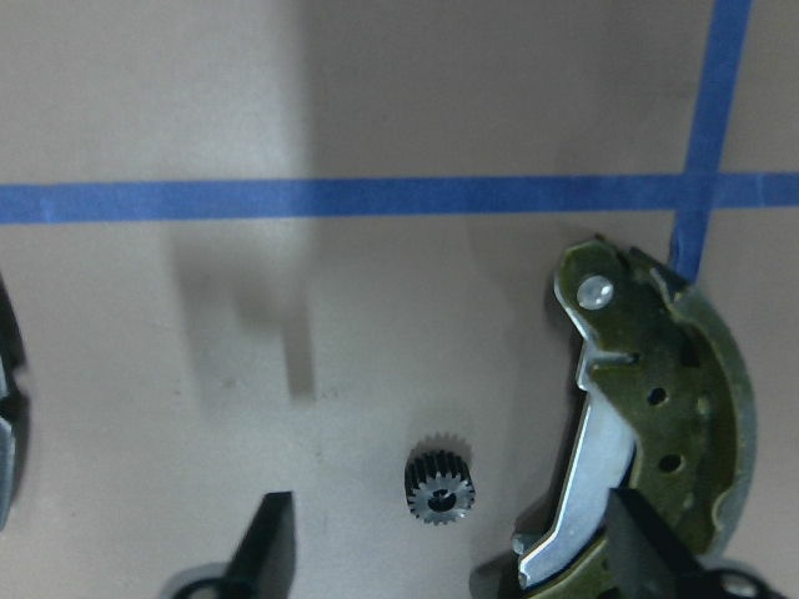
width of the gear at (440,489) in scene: 2.1 cm.
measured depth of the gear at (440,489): 18.4 cm.
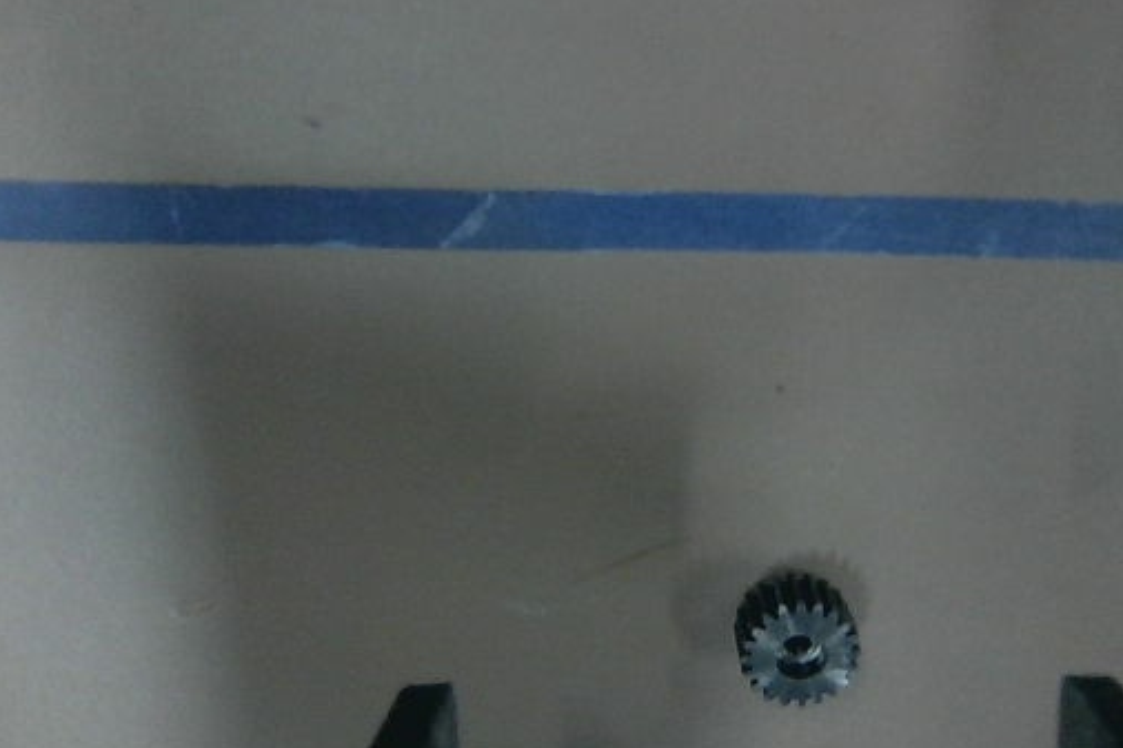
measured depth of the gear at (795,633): 18.3 cm.
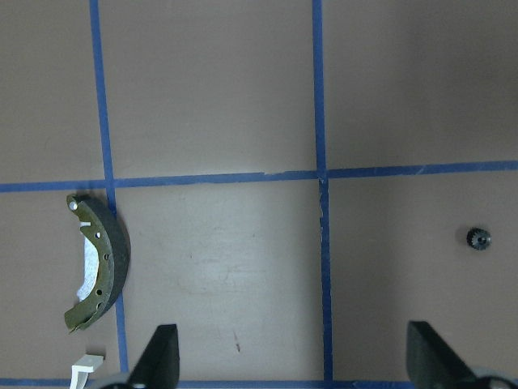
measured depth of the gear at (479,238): 39.8 cm.
